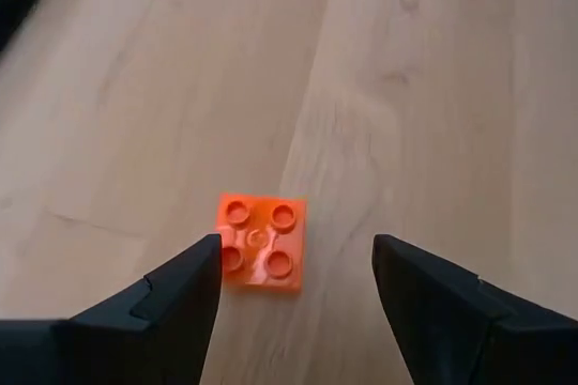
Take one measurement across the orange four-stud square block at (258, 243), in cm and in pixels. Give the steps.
Physical size: about 3.1 cm
Edges: (256, 285), (262, 197)
Size in pixels = sqrt((262 - 256)^2 + (285 - 197)^2) = 88 px
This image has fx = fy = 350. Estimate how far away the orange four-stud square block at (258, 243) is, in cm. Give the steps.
Distance = focal length * physical size / size in pixels = 350 * 3.1 / 88 = 12.3 cm
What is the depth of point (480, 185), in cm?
14.5
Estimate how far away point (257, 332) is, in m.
0.13
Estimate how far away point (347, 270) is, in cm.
13.4
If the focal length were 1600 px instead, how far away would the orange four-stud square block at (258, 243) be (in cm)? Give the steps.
Distance = focal length * physical size / size in pixels = 1600 * 3.1 / 88 = 56.4 cm
